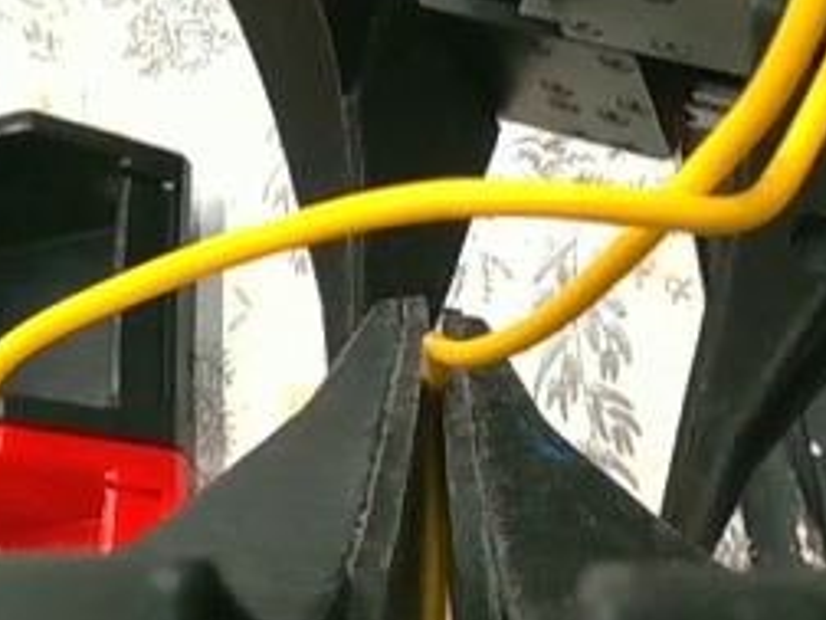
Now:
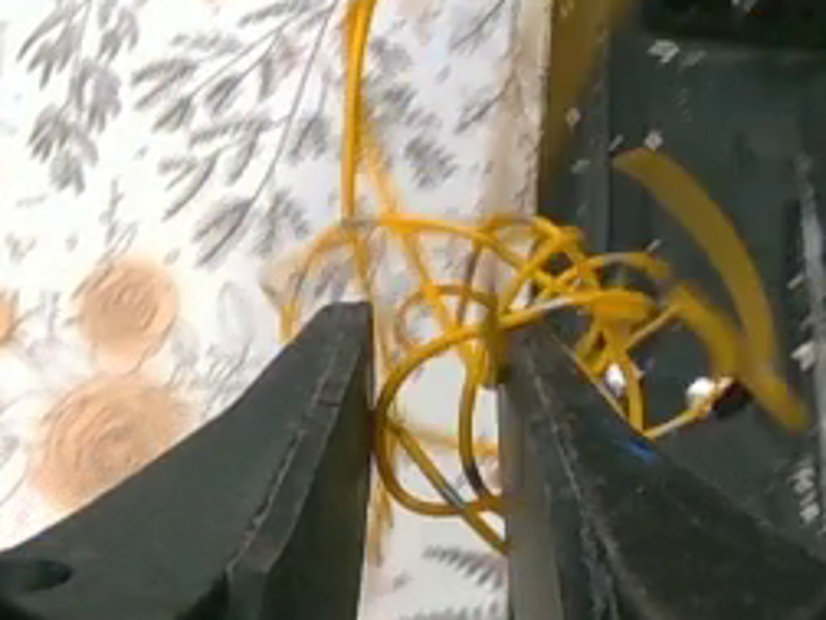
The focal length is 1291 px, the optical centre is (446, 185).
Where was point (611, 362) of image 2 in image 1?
hidden
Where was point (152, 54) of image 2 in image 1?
hidden
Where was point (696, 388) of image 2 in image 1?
out of view
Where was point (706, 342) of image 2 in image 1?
out of view
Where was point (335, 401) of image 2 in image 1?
on the gripper
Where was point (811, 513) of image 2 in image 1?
out of view
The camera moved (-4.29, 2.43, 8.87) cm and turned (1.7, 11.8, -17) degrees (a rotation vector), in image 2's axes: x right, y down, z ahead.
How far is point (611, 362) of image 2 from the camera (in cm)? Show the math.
In image 1: hidden, so can't triangulate
Depth by eye ~ 37.4 cm
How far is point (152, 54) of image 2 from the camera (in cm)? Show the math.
In image 1: hidden, so can't triangulate
Depth by eye ~ 41.2 cm
